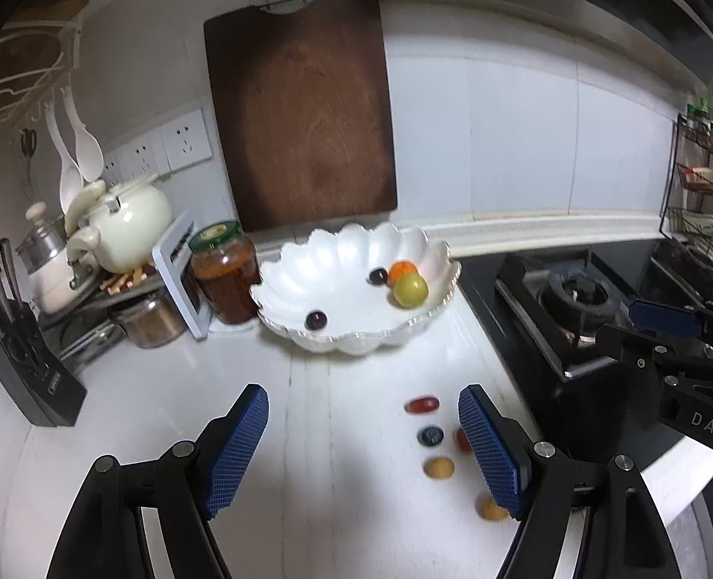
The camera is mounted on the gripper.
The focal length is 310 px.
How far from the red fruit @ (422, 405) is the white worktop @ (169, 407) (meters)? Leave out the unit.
0.323
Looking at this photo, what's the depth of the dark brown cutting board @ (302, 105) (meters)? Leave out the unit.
0.390
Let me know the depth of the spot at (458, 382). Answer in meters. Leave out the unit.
0.317
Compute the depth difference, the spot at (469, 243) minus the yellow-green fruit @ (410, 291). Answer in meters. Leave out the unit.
0.165
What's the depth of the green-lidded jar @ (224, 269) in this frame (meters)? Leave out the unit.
0.391
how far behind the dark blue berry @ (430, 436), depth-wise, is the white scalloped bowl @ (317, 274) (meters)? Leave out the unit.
0.244
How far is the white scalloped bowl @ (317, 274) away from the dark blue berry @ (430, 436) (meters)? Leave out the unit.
0.322
